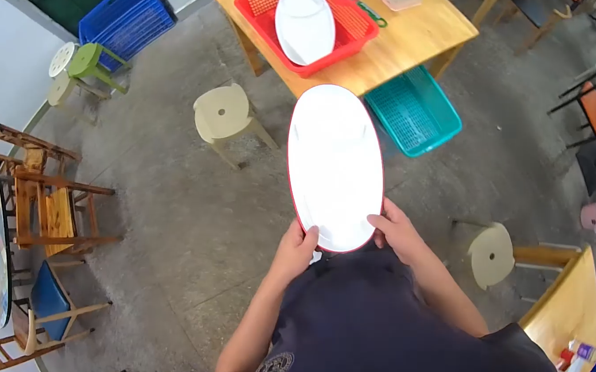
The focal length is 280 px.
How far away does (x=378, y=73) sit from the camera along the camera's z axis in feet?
2.513

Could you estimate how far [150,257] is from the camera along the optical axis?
4.791 ft

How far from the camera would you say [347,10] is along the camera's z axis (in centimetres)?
72.8

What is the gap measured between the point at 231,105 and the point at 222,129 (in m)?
0.114

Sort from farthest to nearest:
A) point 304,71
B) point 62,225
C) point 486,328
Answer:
1. point 62,225
2. point 304,71
3. point 486,328

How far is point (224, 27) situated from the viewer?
5.635ft

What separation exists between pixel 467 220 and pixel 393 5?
125.5 cm

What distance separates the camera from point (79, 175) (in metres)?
1.604

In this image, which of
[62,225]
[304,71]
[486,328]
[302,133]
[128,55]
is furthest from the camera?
[128,55]

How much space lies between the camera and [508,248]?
0.934 meters

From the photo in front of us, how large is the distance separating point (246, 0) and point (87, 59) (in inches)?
50.93

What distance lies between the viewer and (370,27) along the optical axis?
67.3 cm

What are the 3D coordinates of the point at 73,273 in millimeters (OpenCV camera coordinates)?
(-1695, 638, 1479)

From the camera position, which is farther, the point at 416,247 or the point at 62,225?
the point at 62,225

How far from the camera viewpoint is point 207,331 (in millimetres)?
1439

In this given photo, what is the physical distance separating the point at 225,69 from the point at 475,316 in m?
1.797

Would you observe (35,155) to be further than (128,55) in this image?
No

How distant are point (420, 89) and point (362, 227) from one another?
815 millimetres

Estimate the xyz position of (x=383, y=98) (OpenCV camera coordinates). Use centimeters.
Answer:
(35.4, -35.9, 104.9)

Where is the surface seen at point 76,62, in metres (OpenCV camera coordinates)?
(-1.452, -0.874, 1.245)

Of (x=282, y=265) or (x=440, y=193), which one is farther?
(x=440, y=193)

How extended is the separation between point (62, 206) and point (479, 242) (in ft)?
7.080

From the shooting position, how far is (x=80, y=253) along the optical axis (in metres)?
1.487
